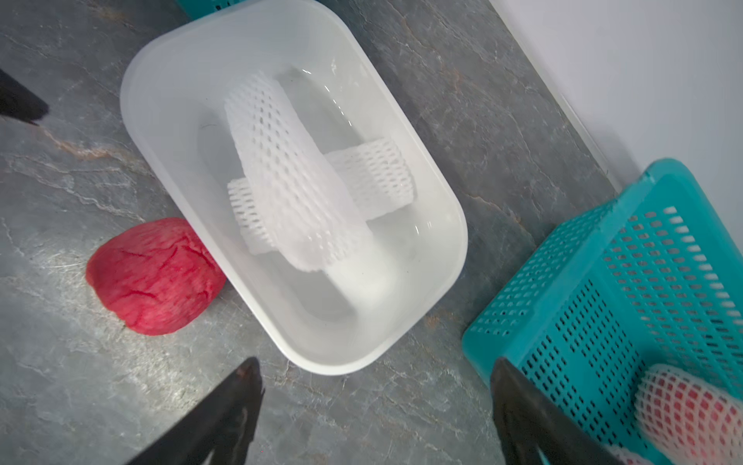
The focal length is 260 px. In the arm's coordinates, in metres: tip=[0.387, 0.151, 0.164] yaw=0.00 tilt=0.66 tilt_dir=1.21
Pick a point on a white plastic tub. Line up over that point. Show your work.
White plastic tub: at (334, 317)
Where the gripper would land: (330, 311)
Error right in the picture ≈ 0.003 m
Error up in the picture ≈ -0.005 m
Picture right, in the arm's axes = (cos(yaw), sin(yaw)) = (cos(0.00), sin(0.00)) = (1.000, 0.000)
Picture up, in the arm's axes = (-sin(yaw), cos(yaw)) = (0.000, 1.000)
Move = error right × picture right + error up × picture up = 0.003 × (1.000, 0.000) + (-0.005) × (0.000, 1.000) = (0.003, -0.005) m
Target = tip + move = (0.387, 0.151) + (0.003, -0.005) = (0.390, 0.146) m
Length of the move = √(0.003² + (-0.005)²) = 0.006 m
Lined up to begin with (within 0.02 m)? 0.006 < 0.02, so yes
